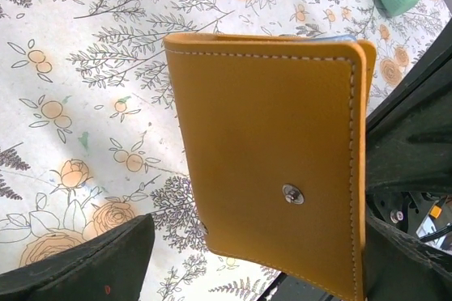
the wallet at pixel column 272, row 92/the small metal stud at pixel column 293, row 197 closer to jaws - the small metal stud
